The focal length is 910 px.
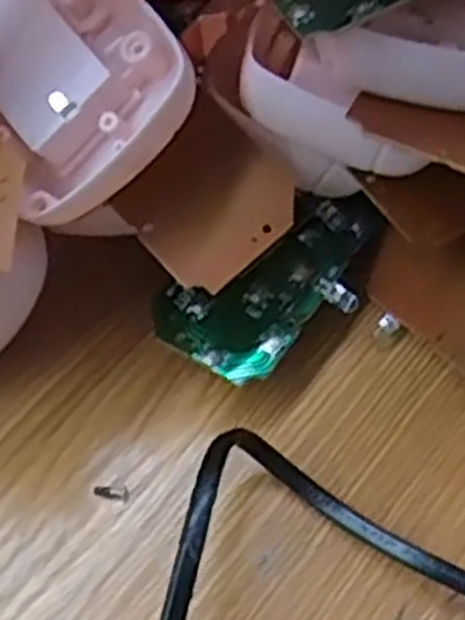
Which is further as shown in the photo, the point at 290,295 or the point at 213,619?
the point at 290,295

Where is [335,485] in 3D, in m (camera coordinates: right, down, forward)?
(0.027, 0.046, 0.238)

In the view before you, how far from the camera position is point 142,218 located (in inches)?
8.75

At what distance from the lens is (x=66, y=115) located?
207mm

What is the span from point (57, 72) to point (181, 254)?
5.1cm

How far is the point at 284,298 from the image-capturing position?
0.244m

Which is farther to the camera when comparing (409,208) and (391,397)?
(391,397)

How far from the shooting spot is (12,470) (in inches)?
9.37

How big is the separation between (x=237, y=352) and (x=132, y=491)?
0.044 m

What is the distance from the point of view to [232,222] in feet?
0.735

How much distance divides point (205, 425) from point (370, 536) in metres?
0.052

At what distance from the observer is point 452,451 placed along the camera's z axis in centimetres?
24.3

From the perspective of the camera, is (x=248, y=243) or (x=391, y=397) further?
(x=391, y=397)

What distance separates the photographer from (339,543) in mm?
229

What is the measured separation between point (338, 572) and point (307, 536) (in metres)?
0.011

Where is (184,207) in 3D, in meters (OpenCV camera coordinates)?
(-0.012, -0.025, 0.224)

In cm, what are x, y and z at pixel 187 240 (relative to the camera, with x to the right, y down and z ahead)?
(-1.1, -1.7, 22.3)

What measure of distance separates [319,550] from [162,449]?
0.048 meters

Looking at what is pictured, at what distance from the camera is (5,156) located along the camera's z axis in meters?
0.198

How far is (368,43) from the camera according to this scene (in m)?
0.198
